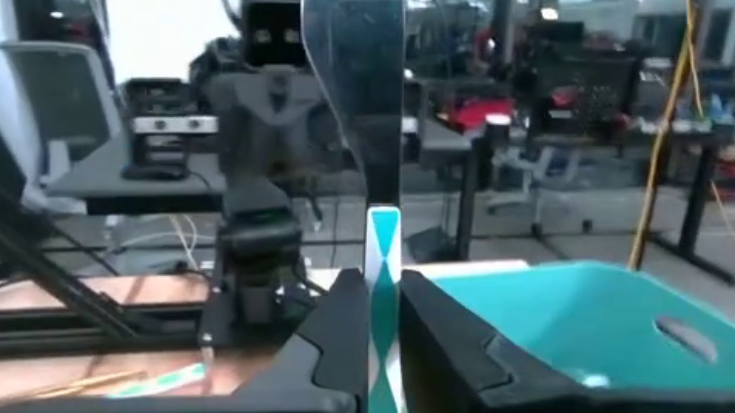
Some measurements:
1. What's the depth of the point at (x=367, y=327) in this frame?
a) 0.04 m b) 0.14 m c) 0.02 m d) 0.08 m
d
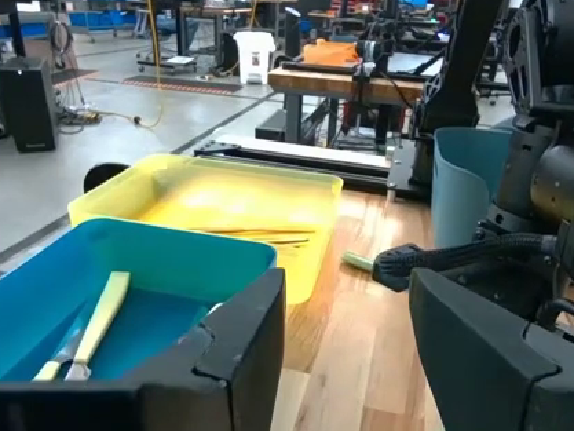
2. What's the depth of the point at (x=120, y=106) in this frame?
a) 4.56 m b) 14.34 m c) 8.08 m
a
